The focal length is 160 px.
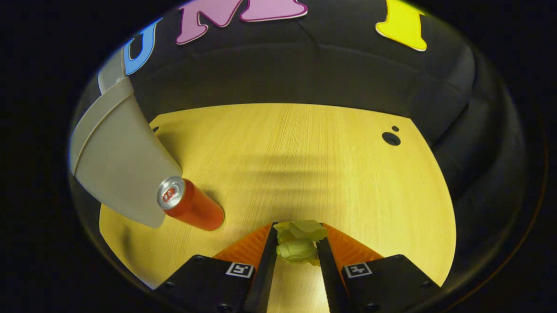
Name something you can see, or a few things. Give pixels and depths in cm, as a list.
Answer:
- crumpled paper (299, 241): 10.7 cm
- table (318, 156): 30.3 cm

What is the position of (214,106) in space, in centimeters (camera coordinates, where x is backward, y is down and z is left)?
(-51.3, -21.5, 24.3)

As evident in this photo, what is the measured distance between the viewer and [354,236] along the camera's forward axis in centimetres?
18.5

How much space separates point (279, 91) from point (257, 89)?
0.068 meters

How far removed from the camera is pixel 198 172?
1.007ft

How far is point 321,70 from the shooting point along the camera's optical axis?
1.071 ft

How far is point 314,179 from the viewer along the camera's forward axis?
0.876ft

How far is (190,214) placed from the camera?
0.492ft

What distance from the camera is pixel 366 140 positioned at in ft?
1.052

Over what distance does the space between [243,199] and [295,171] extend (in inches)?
4.35

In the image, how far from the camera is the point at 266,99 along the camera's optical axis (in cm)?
45.5

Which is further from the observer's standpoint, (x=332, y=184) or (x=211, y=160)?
(x=211, y=160)

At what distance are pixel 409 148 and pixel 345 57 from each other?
0.312m

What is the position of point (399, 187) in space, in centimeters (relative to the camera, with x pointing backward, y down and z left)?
(-22.8, 6.7, -23.8)

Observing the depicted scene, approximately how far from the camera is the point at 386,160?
277mm

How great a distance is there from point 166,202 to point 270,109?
1.291ft

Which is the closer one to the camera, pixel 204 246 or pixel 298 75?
pixel 204 246

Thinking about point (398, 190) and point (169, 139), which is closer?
point (398, 190)
